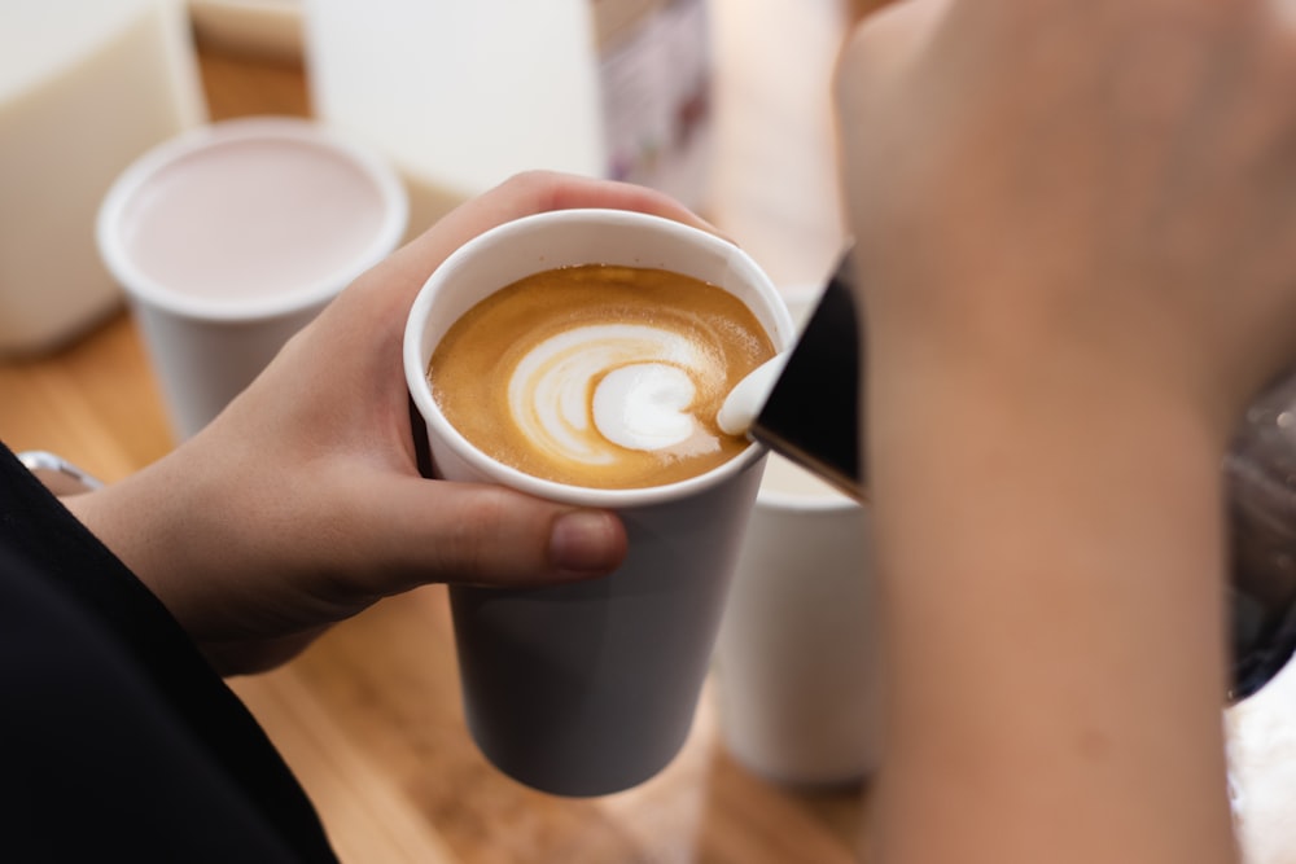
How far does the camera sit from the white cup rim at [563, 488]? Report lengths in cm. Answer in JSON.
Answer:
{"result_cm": 43.4}
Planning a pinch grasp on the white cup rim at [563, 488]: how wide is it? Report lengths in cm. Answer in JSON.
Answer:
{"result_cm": 8.5}
